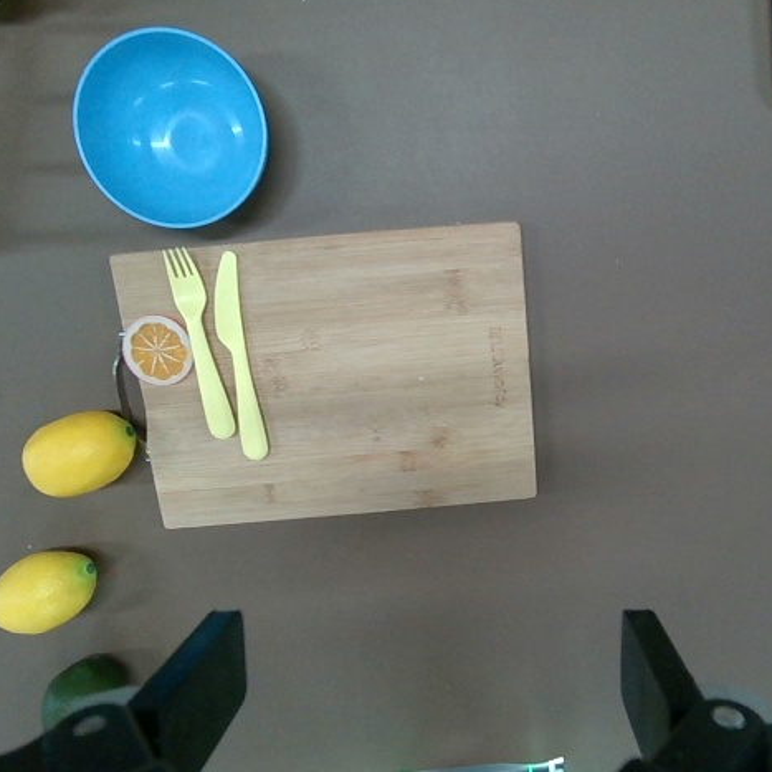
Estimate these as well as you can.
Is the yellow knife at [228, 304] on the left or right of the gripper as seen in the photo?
left
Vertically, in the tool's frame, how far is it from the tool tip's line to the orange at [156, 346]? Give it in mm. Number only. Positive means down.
-60
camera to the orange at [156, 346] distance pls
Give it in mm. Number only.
519
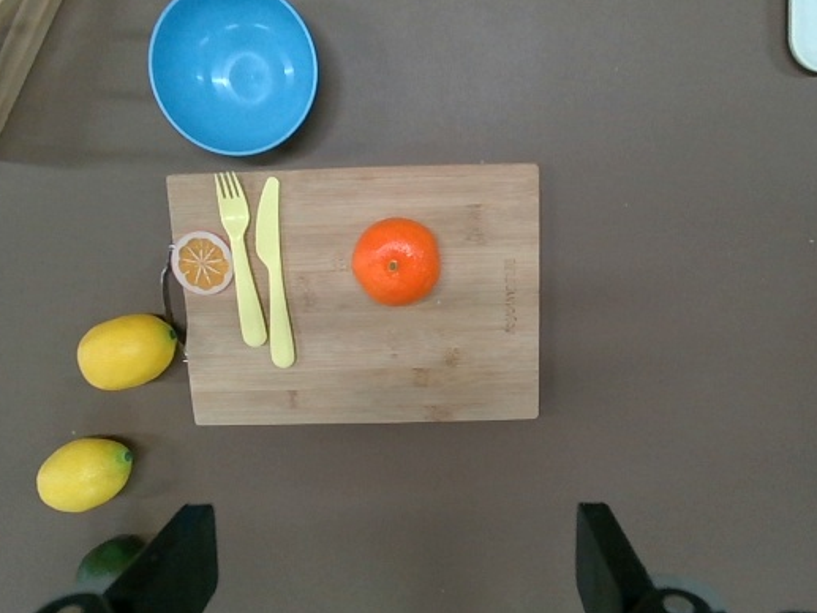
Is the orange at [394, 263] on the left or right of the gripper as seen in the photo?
left
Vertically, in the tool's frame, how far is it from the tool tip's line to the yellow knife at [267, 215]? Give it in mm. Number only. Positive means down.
-90
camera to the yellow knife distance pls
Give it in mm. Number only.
541
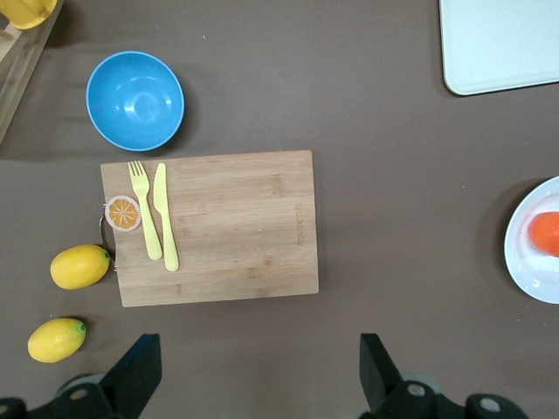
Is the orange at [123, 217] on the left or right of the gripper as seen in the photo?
left
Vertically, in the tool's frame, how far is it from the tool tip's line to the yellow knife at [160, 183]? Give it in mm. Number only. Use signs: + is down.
-76
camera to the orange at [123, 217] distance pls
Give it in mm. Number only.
529
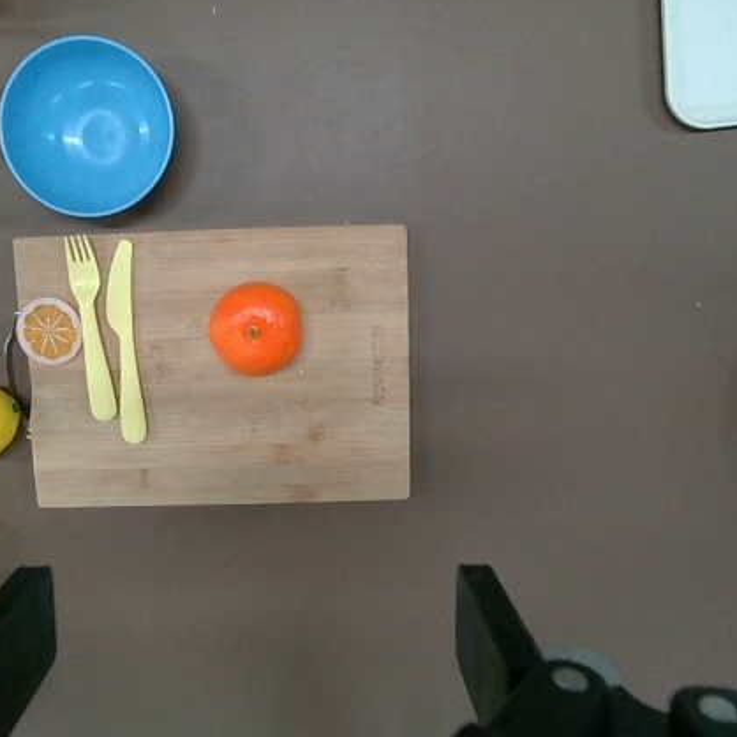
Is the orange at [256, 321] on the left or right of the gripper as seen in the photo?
left
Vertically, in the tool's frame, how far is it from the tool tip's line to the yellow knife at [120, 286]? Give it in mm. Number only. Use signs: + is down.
-56
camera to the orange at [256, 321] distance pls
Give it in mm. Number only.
523
